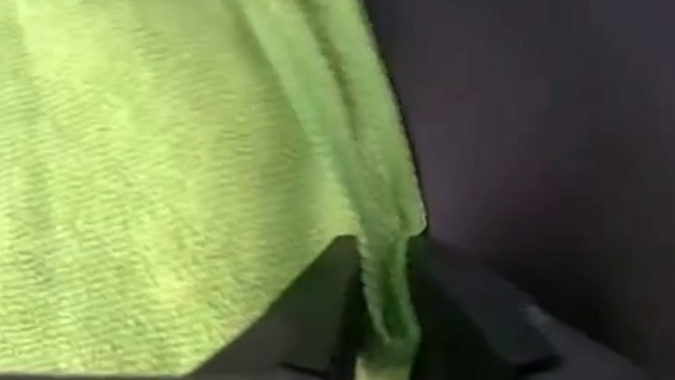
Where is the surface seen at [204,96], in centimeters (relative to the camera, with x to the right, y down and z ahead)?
(-3.2, -2.2, 13.2)

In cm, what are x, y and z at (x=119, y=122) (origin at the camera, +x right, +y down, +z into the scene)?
(-5.4, -1.7, 13.7)

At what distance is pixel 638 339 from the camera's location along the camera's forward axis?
0.343 feet

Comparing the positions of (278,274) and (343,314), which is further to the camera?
(278,274)

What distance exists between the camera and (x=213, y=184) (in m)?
0.13

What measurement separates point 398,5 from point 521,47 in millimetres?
30

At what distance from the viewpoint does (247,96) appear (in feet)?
0.43

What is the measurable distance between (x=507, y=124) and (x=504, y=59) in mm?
15

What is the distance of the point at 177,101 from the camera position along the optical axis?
133 millimetres

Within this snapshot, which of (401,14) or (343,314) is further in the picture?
(401,14)

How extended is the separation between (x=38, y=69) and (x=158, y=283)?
0.07 metres

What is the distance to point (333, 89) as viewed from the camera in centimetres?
12.5

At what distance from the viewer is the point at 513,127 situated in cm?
11.6

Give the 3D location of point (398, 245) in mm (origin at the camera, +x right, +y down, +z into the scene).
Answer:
(13, 11, 116)

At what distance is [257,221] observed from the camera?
123mm

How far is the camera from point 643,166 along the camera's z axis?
4.27 inches

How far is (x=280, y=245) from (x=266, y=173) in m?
0.02

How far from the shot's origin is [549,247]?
0.365 feet

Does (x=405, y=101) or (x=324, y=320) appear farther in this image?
(x=405, y=101)

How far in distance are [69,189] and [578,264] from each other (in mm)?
120
